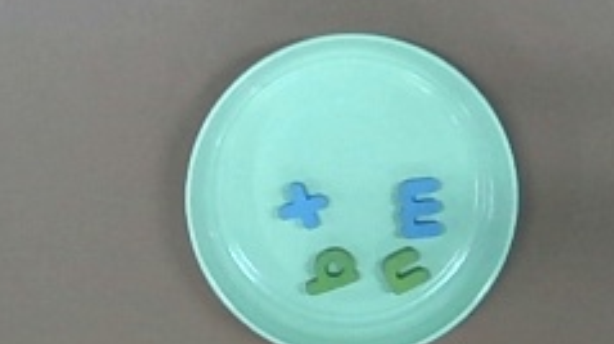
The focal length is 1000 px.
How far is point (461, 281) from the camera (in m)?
0.61
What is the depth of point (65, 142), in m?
0.62
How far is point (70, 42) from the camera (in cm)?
61.5
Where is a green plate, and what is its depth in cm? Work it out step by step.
Position in the image: (350, 196)
Opposite edges: (235, 314), (469, 80)
Apparent size = sqrt((469 - 235)^2 + (314 - 80)^2) = 331 px
Real size: about 20.1 cm
Distance from the camera = focal length * real size / apparent size = 1000 * 20.1 / 331 = 60.7 cm
